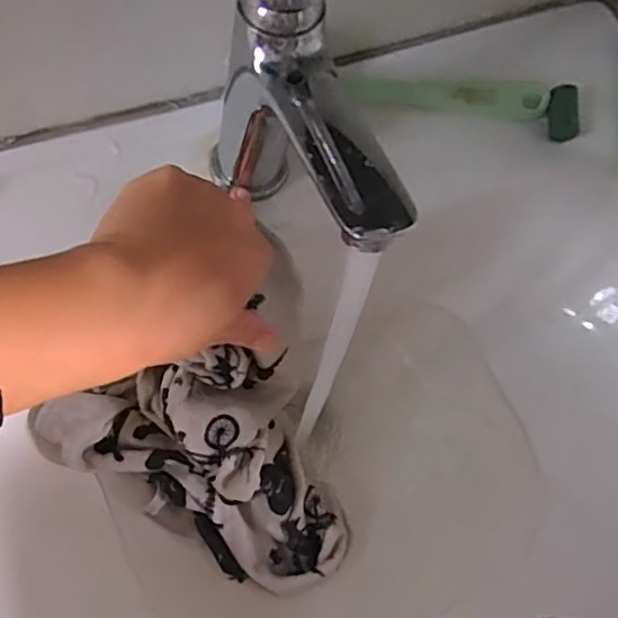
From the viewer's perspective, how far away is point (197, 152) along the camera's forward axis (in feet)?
1.387

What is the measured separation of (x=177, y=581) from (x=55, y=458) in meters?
0.121

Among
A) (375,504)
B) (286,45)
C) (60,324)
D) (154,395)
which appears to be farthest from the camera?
(375,504)

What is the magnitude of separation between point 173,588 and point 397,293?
0.272m

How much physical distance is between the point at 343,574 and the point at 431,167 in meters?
0.291

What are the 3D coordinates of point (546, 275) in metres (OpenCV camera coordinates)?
(0.166, -0.021, 0.514)

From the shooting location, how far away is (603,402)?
495mm

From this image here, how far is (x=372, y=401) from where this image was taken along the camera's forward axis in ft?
1.646

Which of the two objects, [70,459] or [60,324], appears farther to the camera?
[70,459]

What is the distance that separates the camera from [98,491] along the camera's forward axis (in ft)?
1.377

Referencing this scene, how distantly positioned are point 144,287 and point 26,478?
0.687 ft

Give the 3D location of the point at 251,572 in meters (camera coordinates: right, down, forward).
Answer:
(-0.040, 0.180, 0.420)

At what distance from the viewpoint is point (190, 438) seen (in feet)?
1.334

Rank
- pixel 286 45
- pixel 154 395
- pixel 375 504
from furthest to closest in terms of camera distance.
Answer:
1. pixel 375 504
2. pixel 154 395
3. pixel 286 45

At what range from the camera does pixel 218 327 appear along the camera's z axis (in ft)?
1.026

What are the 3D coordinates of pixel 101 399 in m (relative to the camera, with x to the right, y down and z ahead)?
(-0.144, 0.062, 0.419)

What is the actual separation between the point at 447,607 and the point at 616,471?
0.151 m

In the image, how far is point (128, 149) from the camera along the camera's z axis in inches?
16.23

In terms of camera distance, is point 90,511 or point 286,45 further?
point 90,511

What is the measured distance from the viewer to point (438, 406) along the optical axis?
20.16 inches

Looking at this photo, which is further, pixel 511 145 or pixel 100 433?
pixel 511 145

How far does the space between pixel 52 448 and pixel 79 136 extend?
0.685 ft

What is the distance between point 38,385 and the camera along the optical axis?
230 mm
